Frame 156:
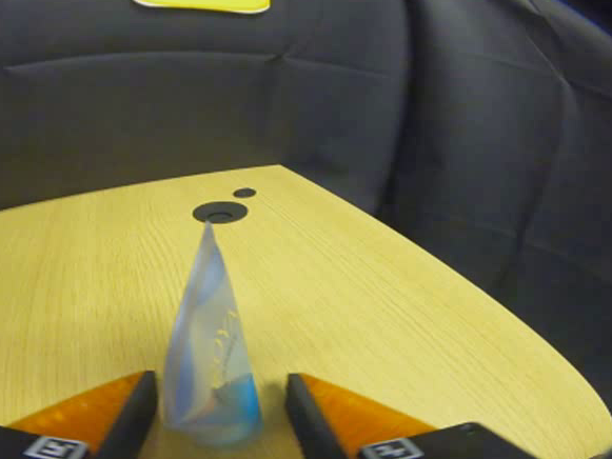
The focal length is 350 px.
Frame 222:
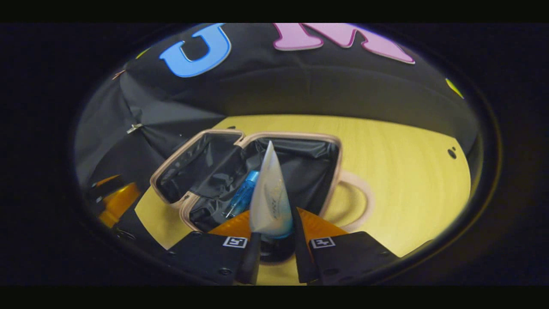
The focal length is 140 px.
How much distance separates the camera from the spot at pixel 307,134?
~291 mm
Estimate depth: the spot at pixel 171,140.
~539 mm
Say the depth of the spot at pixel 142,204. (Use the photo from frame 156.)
~341 mm
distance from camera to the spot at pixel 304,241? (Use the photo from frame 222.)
~76 mm
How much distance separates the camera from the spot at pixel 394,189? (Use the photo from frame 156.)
~615 mm
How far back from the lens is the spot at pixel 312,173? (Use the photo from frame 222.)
~268 mm
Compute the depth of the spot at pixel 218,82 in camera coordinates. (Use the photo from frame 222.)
~375 mm
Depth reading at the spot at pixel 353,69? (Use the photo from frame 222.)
~232 mm
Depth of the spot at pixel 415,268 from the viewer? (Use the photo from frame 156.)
~268 mm
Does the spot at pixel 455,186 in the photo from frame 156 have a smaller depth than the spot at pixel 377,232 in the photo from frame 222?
no
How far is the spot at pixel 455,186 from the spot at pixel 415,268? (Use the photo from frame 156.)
~347 mm
